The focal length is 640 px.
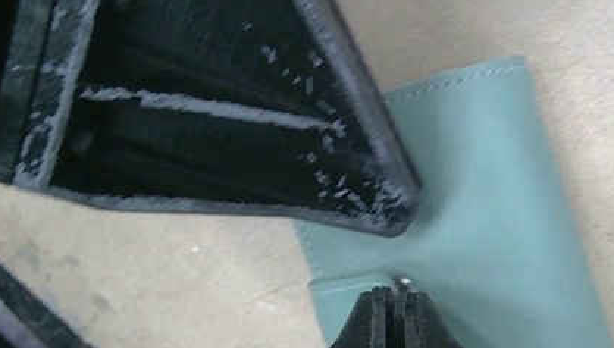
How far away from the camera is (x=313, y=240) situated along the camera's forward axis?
6.95 inches

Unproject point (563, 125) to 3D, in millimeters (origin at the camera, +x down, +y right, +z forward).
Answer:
(-13, 70, 167)

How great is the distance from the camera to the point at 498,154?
0.501ft

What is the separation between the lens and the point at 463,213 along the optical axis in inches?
6.18

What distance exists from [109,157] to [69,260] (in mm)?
141

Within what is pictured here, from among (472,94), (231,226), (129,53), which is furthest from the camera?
(231,226)

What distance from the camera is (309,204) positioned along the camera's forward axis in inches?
5.59

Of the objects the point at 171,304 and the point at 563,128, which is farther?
the point at 171,304

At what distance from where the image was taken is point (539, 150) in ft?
0.51

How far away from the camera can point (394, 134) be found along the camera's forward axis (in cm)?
13.7

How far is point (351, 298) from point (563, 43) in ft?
0.29

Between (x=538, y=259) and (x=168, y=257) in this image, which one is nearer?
(x=538, y=259)

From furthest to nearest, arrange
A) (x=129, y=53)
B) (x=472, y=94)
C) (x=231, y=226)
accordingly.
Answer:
(x=231, y=226) → (x=472, y=94) → (x=129, y=53)

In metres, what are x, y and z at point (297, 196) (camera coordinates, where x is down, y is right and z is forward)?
(0.005, -0.002, 0.141)

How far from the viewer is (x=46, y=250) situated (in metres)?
0.26

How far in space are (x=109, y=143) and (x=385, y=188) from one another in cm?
5.8

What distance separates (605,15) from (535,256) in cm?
6.6

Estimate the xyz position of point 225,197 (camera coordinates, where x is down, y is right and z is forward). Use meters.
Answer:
(0.005, -0.016, 0.135)

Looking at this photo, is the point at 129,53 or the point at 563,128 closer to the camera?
the point at 129,53

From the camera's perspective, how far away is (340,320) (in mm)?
174

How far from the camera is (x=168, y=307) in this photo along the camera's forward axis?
236 millimetres

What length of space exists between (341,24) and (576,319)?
9.6cm
